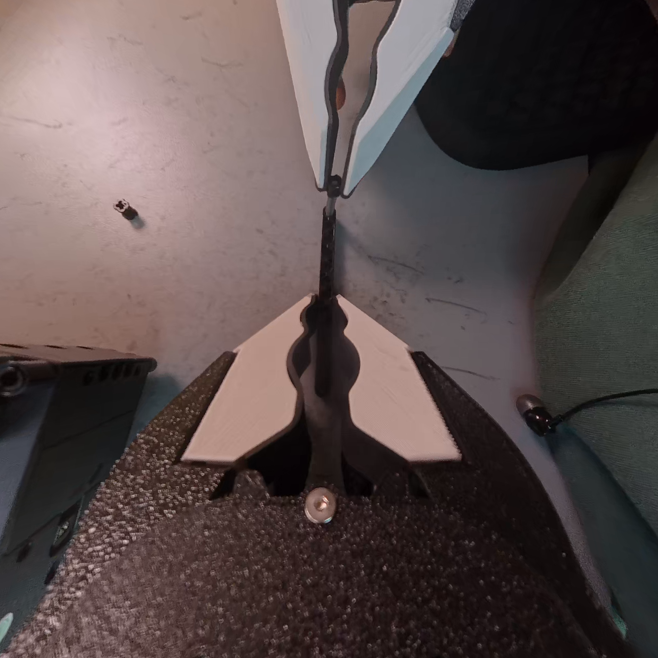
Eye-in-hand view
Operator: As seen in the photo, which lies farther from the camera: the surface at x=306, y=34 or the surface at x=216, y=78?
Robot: surface at x=216, y=78
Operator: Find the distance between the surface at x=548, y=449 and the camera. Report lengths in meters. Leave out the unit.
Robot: 0.154
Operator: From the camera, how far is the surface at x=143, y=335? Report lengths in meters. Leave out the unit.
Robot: 0.142
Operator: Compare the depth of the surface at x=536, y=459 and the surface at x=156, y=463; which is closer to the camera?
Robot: surface at x=156, y=463
